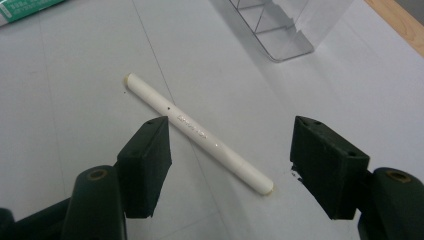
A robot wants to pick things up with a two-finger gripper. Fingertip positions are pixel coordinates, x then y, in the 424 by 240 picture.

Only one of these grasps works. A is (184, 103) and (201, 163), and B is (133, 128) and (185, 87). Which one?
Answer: B

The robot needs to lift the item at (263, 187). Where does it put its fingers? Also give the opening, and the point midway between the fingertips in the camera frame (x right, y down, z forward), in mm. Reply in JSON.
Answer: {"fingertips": [[178, 147], [206, 118]], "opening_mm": 34, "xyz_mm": [-14, 10, 174]}

